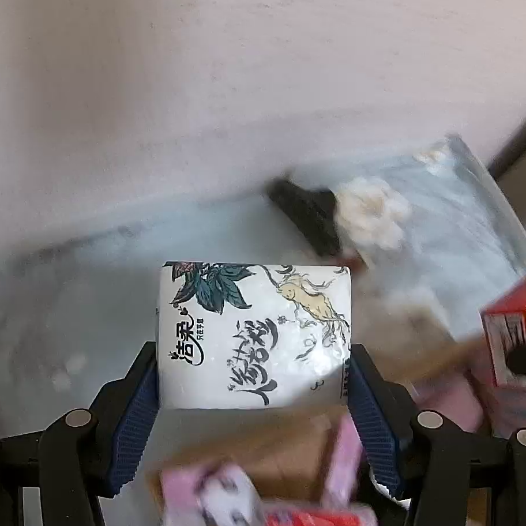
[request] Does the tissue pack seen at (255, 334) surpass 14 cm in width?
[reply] no
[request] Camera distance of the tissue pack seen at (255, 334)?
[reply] 10.8 cm
